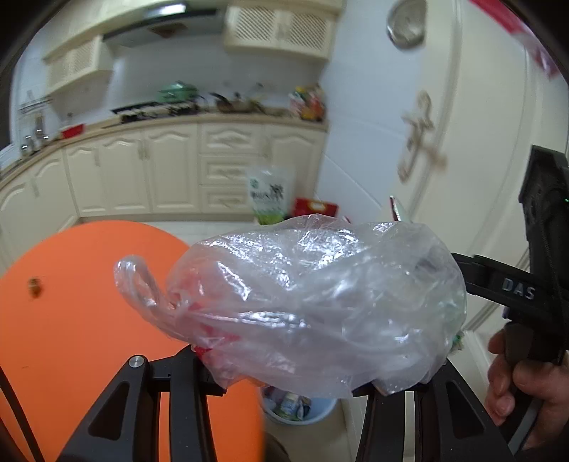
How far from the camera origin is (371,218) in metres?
1.03

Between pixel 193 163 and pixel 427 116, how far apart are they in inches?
52.81

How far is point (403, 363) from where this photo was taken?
2.43 inches

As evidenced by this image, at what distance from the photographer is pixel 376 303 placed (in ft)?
0.22

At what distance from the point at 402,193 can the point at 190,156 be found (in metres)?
1.26

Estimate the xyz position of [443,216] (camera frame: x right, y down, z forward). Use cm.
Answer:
(44.6, -8.5, 51.6)

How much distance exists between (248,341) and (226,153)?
1.48 meters

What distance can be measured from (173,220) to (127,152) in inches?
24.70

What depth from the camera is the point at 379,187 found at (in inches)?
37.40

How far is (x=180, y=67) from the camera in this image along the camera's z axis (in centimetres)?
123.9

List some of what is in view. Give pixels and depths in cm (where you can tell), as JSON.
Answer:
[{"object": "crumpled clear plastic bag", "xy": [313, 302]}, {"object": "white door", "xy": [462, 142], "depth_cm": 41.3}, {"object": "green-and-white sack", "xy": [270, 199], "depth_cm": 152.4}, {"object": "small brown scrap", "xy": [35, 287]}, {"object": "pale blue bin", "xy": [320, 412]}, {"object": "round orange table", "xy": [71, 302]}]

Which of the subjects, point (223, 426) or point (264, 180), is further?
point (264, 180)

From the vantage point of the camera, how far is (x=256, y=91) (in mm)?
1516

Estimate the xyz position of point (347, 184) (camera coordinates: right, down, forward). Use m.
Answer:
(0.365, -0.355, 1.224)

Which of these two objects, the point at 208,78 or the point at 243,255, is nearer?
the point at 243,255

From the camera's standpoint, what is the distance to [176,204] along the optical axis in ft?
4.91

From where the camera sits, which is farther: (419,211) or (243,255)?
(419,211)

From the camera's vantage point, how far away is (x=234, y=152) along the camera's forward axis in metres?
1.36
